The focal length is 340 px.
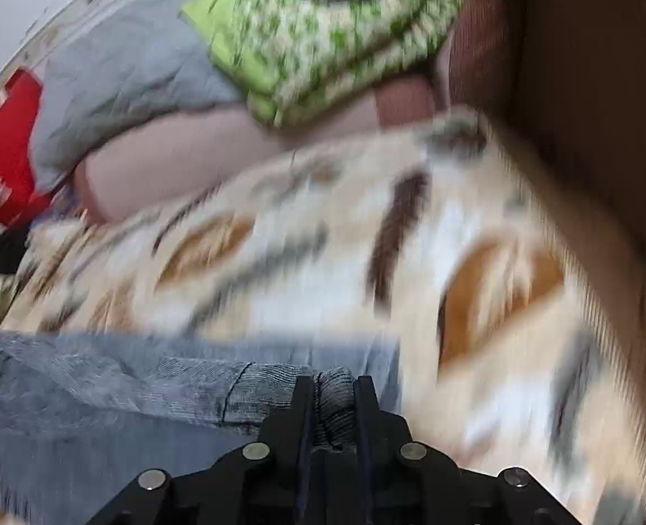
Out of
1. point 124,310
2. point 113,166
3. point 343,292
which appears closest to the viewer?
point 343,292

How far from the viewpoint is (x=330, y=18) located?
1.313 feet

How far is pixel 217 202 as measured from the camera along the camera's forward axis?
55.0 centimetres

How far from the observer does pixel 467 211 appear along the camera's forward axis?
36.3cm

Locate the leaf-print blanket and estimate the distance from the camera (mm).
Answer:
(301, 270), 368 mm

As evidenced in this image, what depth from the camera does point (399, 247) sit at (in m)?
0.354

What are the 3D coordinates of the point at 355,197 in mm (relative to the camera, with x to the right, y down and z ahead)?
(42, -85, 437)

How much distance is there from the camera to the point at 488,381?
226 mm

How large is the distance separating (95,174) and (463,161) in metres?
0.720

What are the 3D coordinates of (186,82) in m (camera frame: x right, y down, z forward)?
(-0.239, -0.323, 0.509)

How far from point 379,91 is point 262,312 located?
0.421 m

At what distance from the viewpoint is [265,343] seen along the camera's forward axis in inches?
12.07

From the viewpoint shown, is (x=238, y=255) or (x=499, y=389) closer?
(x=499, y=389)

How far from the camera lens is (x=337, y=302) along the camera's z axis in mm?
324

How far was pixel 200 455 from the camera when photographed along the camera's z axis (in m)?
0.202

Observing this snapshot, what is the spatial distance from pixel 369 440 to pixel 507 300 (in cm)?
23.4

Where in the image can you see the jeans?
(100, 376)

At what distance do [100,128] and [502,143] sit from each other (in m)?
0.737
